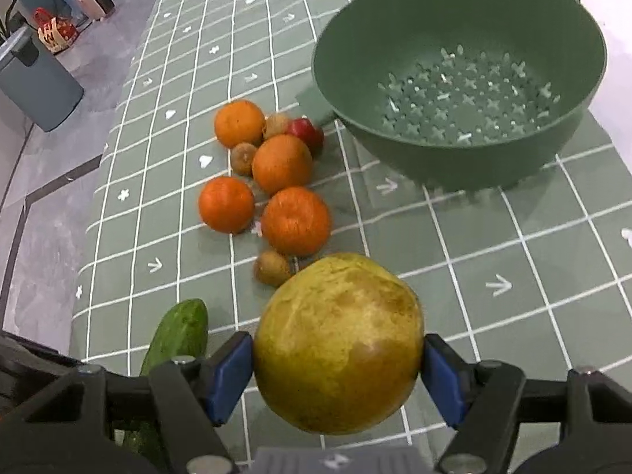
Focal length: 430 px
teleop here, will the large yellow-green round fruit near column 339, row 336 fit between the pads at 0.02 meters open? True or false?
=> false
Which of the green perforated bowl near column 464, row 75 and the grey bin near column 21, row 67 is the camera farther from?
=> My answer is the grey bin.
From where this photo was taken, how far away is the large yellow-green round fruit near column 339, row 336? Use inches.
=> It's roughly 4.4 inches from the lens.
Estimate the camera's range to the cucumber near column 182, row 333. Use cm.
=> Roughly 25.6 centimeters from the viewpoint.
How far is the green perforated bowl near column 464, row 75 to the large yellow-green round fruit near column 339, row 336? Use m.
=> Roughly 0.295 meters.
